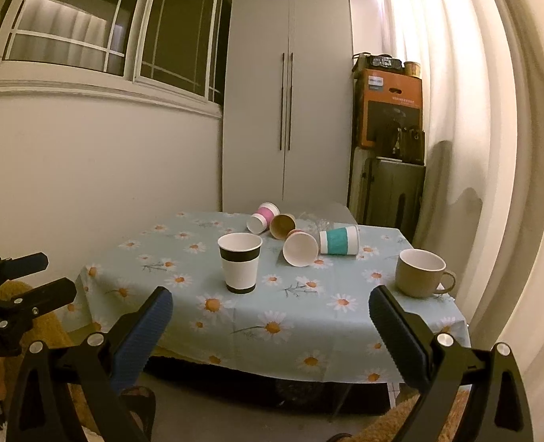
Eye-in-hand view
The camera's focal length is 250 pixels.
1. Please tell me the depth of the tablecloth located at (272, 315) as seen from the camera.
about 14.3 inches
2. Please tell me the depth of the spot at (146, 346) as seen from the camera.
about 3.1 inches
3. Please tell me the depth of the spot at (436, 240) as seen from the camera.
about 40.3 inches
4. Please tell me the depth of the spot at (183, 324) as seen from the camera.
about 15.4 inches
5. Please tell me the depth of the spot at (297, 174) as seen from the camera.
about 72.5 inches
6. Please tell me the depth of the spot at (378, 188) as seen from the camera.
about 50.3 inches
